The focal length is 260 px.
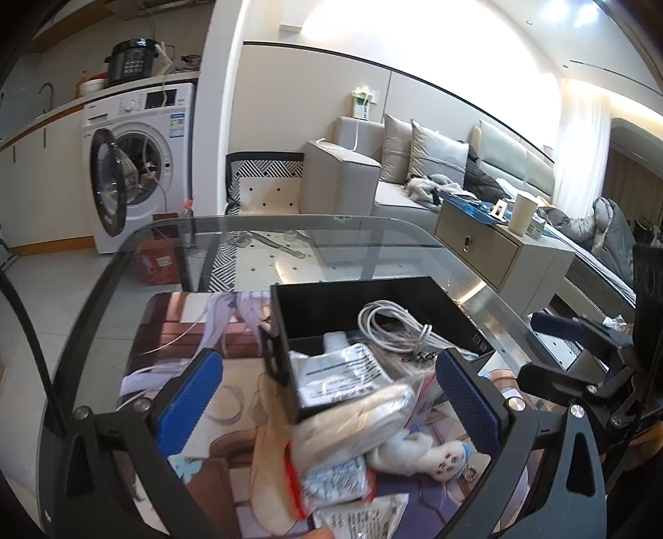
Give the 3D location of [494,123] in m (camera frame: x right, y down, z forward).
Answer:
(1.566, -1.450, 1.730)

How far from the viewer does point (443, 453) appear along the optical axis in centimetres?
14.7

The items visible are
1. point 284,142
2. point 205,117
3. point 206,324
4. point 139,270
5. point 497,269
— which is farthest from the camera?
point 284,142

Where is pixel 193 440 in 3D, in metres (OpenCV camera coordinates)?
(-0.110, 0.133, 0.152)

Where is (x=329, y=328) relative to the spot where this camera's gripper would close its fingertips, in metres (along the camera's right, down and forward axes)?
(0.000, 0.020, 0.134)

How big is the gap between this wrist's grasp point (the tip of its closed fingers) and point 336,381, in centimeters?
7.5

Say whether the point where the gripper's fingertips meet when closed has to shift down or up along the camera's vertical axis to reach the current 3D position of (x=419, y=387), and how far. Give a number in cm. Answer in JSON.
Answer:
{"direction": "down", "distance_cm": 3.4}

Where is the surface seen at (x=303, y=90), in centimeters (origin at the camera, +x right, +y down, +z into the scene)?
(-17.0, -120.4, 132.8)

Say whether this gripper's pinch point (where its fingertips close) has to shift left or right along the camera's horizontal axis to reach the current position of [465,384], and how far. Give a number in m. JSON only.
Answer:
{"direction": "right", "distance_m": 0.052}

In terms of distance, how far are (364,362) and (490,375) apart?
0.18m

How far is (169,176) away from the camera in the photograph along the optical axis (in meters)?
0.94

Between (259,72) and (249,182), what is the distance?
2.530ft

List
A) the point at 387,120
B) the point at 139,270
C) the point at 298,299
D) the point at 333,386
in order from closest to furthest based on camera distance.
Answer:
the point at 333,386 → the point at 298,299 → the point at 139,270 → the point at 387,120

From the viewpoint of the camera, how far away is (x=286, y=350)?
163mm

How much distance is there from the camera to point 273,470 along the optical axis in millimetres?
148

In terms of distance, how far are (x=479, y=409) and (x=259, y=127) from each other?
1754 mm

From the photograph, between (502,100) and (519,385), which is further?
(502,100)

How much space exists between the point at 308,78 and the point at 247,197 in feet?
3.06

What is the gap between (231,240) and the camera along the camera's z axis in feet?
1.49

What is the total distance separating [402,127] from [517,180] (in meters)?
1.61

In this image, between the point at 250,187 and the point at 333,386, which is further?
the point at 250,187

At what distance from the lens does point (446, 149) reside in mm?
1342

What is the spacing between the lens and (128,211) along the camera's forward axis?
3.014 feet

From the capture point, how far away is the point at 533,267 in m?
0.72

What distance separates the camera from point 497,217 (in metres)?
0.77

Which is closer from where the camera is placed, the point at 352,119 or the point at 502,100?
the point at 352,119

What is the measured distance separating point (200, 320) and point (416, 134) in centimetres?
156.1
